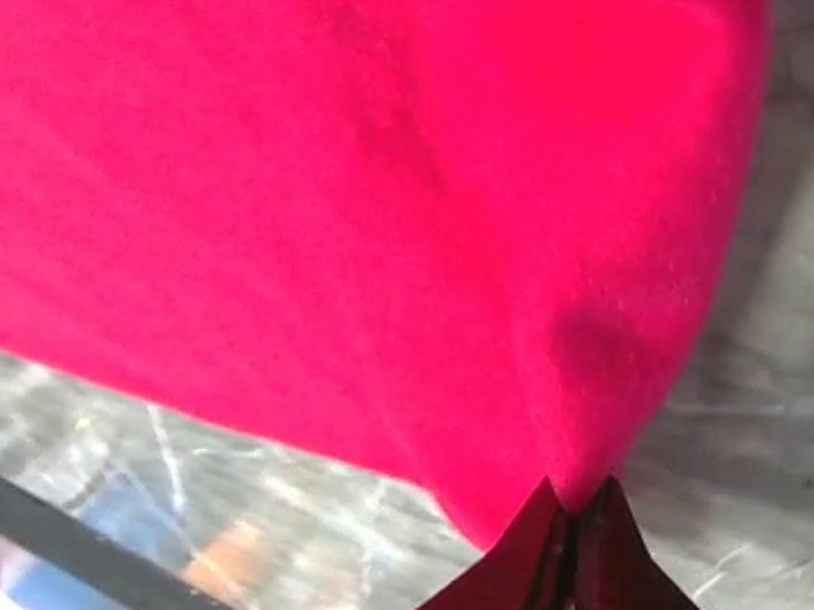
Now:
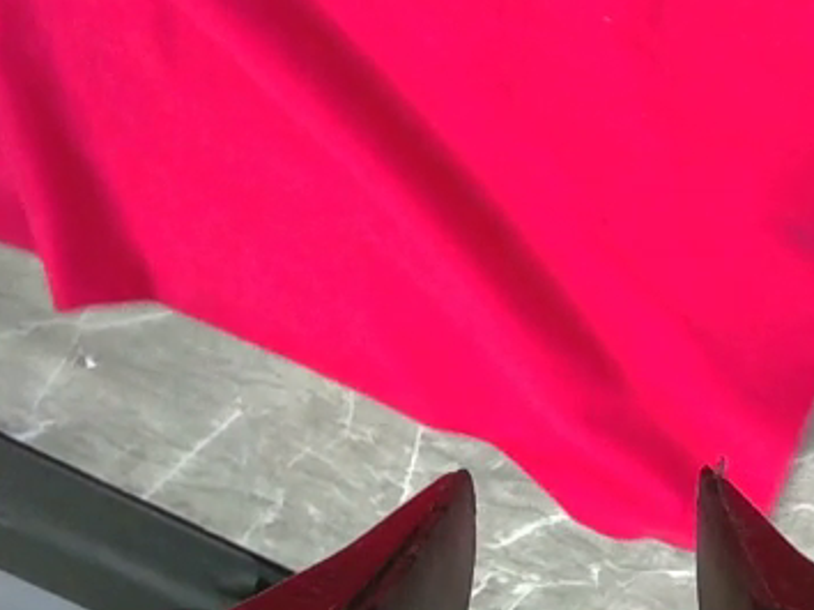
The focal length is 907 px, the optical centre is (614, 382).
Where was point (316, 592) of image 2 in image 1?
on the gripper
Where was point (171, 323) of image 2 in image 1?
out of view
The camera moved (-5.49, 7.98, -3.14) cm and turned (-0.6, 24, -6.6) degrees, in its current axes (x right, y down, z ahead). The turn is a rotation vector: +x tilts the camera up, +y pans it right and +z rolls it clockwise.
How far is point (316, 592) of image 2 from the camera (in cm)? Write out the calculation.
Same point in image 1: it moves with the camera, so can't triangulate
Depth ≈ 9.4 cm
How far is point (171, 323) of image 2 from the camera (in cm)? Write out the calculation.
Same point in image 1: out of view, so can't triangulate
Depth ≈ 27.2 cm
